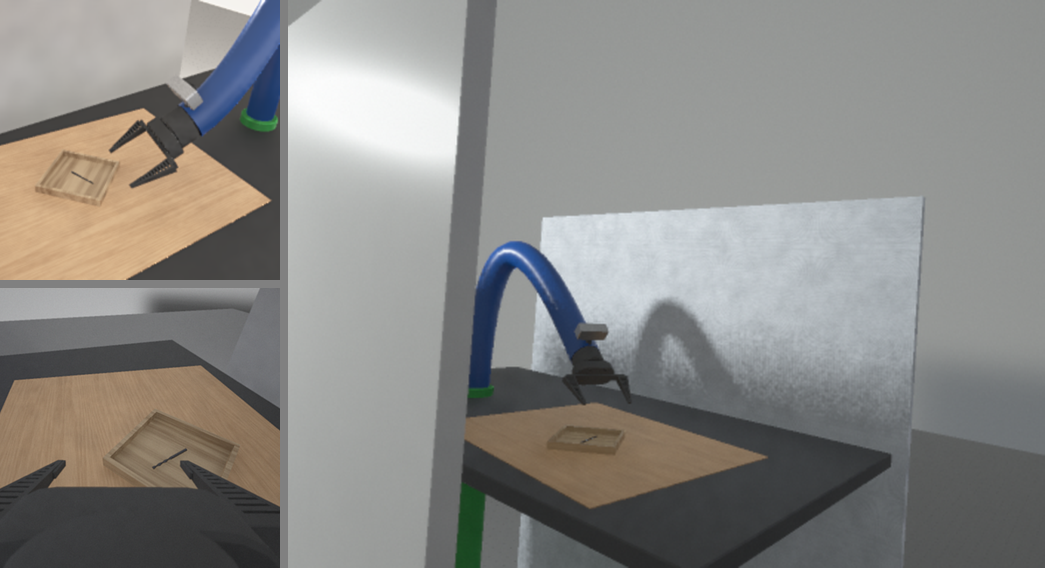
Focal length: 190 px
Please report the distance between the lens and the tray @ <162, 445>.
=> 247 mm
How far is point <279, 421> from where the picture was taken?
=> 313 mm
i need the depth for point <102, 475>
=> 209 mm
Can you measure point <279, 421> to the tray @ <162, 445>?
=> 199 mm
Is it the case that point <131, 374> is closer to the camera than point <3, 394>?
=> no
What's the camera's distance to point <143, 406>?
=> 314 mm
Compute the norm of the vector from point <131, 374> to point <102, 475>.
=> 251 mm
